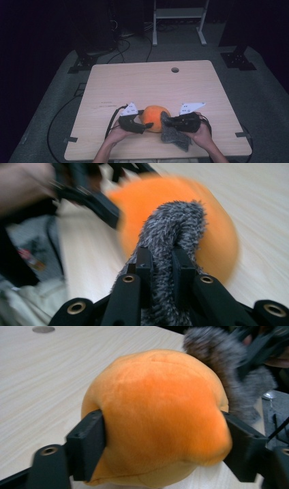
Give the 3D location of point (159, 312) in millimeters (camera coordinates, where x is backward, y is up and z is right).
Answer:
(-77, -36, 8)

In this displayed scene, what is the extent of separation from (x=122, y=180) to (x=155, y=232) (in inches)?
5.53

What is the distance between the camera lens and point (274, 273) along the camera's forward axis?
18.3 centimetres

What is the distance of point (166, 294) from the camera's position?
0.08 metres

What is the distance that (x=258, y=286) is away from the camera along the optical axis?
0.18 meters

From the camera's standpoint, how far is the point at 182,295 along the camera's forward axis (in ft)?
0.24

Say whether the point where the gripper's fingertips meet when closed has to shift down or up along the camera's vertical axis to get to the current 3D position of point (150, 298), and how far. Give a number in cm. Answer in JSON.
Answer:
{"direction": "down", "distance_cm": 2.1}

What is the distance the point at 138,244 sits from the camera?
9.9 cm

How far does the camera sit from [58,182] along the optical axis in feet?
0.43

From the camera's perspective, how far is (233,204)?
0.885 feet

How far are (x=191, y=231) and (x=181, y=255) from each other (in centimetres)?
2.4

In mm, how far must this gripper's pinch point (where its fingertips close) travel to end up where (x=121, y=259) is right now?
126

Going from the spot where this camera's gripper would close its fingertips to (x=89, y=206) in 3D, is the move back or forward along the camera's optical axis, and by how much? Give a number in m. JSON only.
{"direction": "forward", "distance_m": 0.027}

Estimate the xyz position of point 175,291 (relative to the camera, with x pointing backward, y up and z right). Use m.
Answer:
(-0.077, -0.024, 0.016)

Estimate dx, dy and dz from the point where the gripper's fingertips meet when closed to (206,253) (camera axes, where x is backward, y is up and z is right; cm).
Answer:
(-0.1, -0.1, 3.9)

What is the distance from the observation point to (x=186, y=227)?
0.10 meters

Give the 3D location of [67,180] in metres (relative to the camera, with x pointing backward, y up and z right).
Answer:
(-0.136, 0.060, -0.071)

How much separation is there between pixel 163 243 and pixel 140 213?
3.5 cm

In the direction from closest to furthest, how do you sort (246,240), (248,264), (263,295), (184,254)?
(184,254)
(263,295)
(248,264)
(246,240)

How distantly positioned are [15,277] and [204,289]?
1.638ft

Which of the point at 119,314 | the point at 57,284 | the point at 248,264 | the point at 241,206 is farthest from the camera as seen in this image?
the point at 57,284

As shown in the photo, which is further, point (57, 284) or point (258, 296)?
point (57, 284)

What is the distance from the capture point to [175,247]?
0.10 metres

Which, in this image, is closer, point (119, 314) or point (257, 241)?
point (119, 314)

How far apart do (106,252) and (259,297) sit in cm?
21.4

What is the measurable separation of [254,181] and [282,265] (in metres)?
0.20

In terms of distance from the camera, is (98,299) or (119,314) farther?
(98,299)
